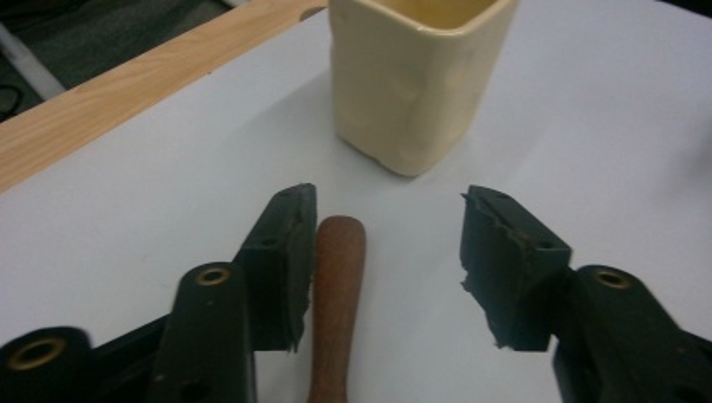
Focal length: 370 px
**distance from camera to the point at (109, 39), in cm? Format: JSON**
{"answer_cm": 134.6}

**What's the z-distance of the point at (538, 155) from the camera, in cm? Format: JSON**
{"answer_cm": 26.6}

**What depth does the camera see the point at (586, 375) at, in cm? Format: JSON**
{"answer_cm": 6.3}

**what depth is the point at (499, 76) at
Measure in cm. Format: JSON**
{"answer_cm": 31.4}

**Please report the distance between the lens and the point at (79, 219). Measure in cm. Format: JSON**
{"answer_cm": 22.8}

